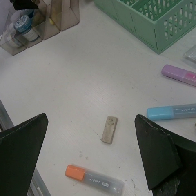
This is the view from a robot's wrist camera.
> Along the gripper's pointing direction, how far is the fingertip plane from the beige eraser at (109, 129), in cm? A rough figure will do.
roughly 8 cm
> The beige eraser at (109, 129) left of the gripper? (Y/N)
N
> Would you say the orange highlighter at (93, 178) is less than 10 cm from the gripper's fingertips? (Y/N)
N
